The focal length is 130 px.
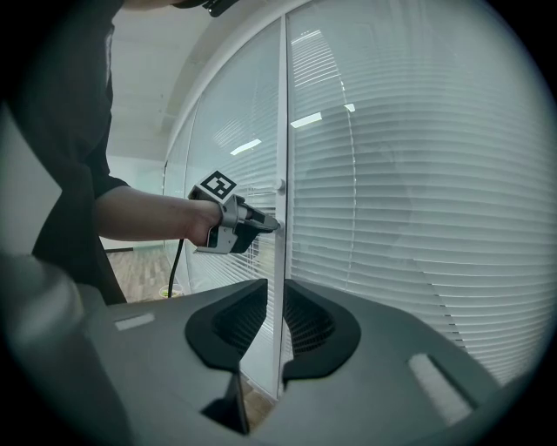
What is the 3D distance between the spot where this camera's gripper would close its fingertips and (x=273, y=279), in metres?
0.278

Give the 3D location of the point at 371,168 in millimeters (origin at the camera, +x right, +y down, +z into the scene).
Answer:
(179, -99, 220)

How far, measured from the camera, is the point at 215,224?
0.220 m

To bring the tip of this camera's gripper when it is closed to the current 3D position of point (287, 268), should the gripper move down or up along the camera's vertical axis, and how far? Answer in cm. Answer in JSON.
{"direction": "down", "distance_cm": 8.0}

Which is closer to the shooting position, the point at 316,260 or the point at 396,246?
the point at 396,246

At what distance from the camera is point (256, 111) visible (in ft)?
1.264

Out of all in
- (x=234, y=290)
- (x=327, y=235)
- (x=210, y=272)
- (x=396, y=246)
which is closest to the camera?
(x=234, y=290)

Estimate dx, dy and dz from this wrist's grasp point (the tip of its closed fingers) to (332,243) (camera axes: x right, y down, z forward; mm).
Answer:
(118, 1, 164)

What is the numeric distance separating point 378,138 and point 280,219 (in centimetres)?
28.8

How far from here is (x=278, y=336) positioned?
1.046 ft

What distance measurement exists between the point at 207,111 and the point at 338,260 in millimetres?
1086

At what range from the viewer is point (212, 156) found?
57.1cm

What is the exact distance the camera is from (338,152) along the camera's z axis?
10.00 inches

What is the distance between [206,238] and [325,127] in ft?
1.144

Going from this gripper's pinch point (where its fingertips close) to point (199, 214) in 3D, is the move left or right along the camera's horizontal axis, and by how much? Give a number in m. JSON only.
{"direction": "left", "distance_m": 0.131}

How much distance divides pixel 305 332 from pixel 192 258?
940mm

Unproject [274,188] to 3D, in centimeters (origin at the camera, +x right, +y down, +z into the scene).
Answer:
(-1.6, -8.1, 35.0)

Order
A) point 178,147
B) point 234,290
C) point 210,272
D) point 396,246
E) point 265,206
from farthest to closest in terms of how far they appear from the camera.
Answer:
point 178,147 > point 210,272 > point 265,206 > point 396,246 > point 234,290

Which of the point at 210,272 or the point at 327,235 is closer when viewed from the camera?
the point at 327,235

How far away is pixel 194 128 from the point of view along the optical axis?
79.7 centimetres

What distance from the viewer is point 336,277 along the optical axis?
0.857ft

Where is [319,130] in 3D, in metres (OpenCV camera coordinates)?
(0.094, -0.212, 0.274)

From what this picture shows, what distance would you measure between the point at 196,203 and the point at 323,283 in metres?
0.312

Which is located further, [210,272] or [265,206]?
[210,272]

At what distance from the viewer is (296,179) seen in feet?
1.034

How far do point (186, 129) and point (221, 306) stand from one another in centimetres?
151.1

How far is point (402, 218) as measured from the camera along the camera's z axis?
7.36 inches
